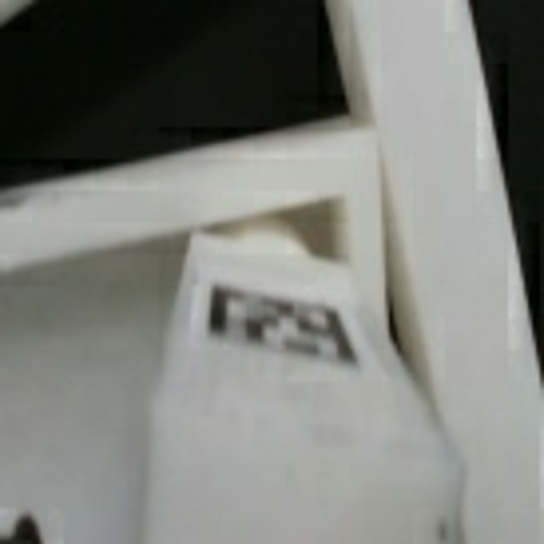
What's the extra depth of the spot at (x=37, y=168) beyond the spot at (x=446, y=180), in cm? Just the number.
2.1
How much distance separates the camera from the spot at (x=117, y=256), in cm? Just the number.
14.1
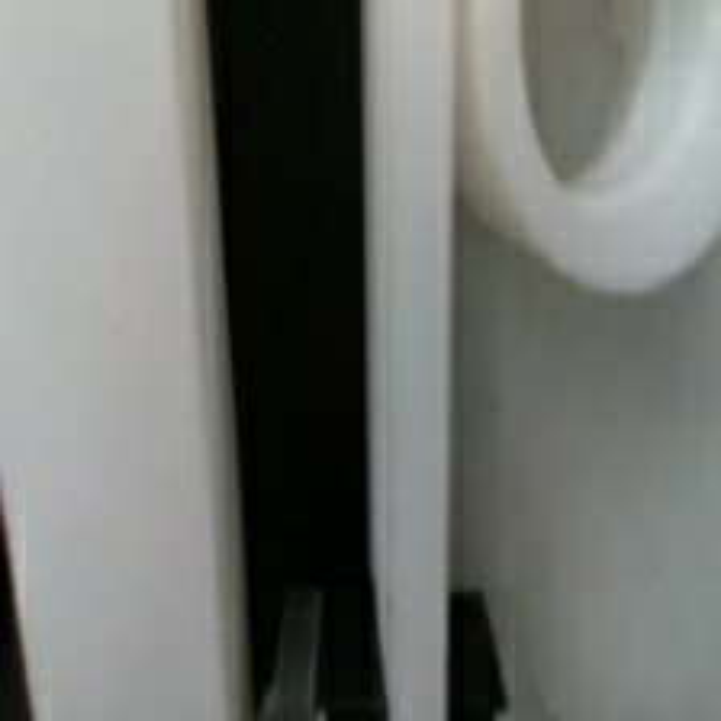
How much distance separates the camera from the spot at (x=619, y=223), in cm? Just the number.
6.2
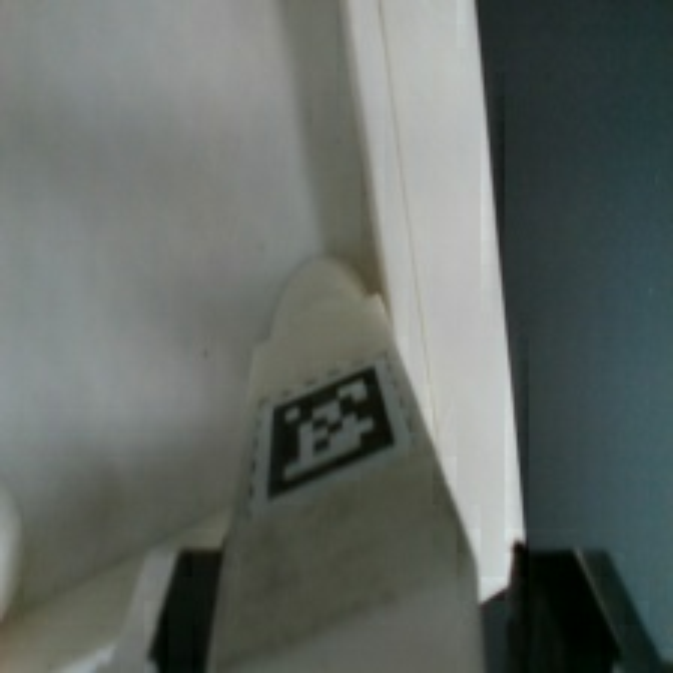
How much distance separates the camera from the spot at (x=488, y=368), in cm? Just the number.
12.5
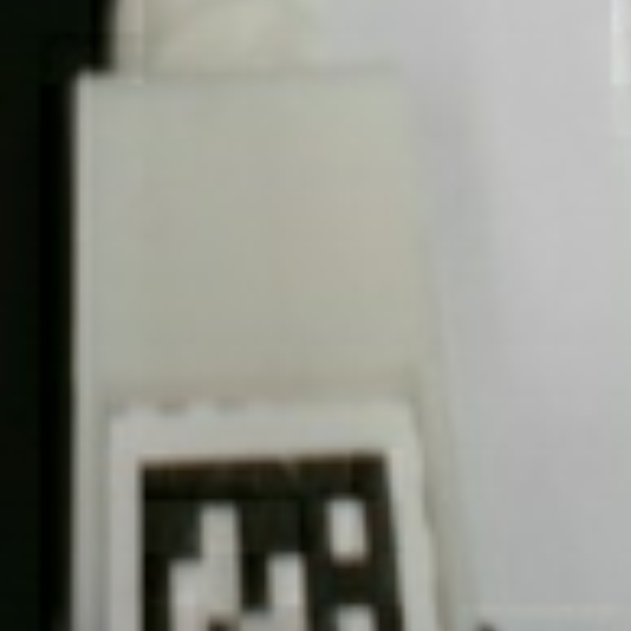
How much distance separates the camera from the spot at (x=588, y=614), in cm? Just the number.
11.5
